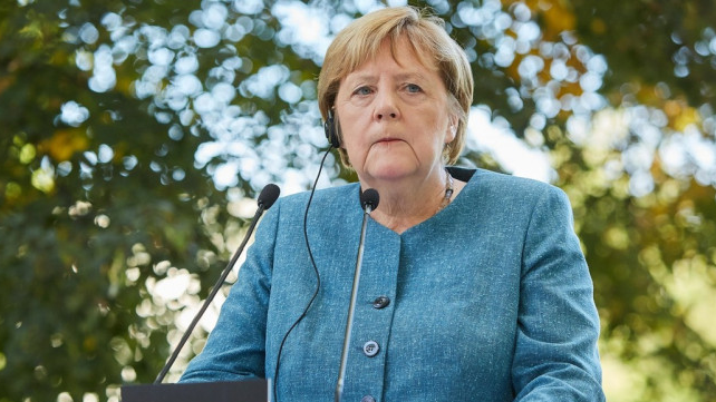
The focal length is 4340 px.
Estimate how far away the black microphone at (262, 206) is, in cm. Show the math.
Edges: (277, 184), (153, 382)
Actual size parallel to the image plane ≈ 27.0 cm
Apparent size = √((277 - 153)² + (382 - 184)²) = 234 px
Depth = focal length · actual size / apparent size = 4340 · 27.0 / 234 = 500.8 cm
